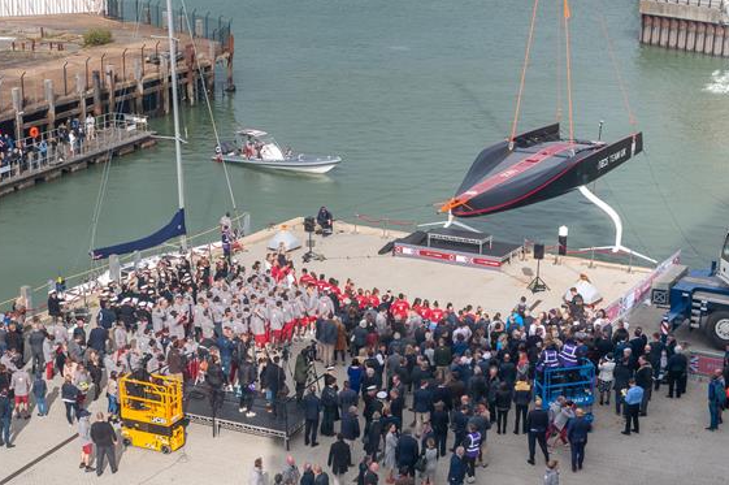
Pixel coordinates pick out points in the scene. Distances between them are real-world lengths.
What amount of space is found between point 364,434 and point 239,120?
44117mm

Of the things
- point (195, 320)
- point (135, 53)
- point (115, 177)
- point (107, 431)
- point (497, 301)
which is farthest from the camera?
point (135, 53)

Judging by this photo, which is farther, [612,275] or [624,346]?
[612,275]

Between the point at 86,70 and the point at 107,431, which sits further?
the point at 86,70

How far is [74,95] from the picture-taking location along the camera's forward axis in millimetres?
55920

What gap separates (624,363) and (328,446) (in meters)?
5.72

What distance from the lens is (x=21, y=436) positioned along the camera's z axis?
22.5 meters

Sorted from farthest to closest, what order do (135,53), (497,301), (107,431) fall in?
(135,53)
(497,301)
(107,431)

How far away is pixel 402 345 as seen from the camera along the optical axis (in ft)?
78.2

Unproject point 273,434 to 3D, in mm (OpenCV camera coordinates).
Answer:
(-1606, 3398, 22069)

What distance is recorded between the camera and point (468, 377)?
22306 mm

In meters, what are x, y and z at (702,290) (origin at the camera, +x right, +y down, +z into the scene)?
(7.24, 1.03, 27.17)

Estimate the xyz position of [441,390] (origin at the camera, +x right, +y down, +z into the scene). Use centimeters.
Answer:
(131, 254, 2153)

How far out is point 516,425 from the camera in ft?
73.9

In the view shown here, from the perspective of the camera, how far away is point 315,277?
2920 centimetres

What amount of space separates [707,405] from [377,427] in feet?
24.0

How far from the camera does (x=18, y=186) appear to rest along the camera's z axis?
4911 cm

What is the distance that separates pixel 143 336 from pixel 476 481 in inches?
300

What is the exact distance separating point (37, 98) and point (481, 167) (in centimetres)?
2573

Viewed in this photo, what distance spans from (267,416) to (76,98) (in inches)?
1427

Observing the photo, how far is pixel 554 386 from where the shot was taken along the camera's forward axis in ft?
75.2

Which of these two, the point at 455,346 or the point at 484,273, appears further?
the point at 484,273

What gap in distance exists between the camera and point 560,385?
2290 centimetres
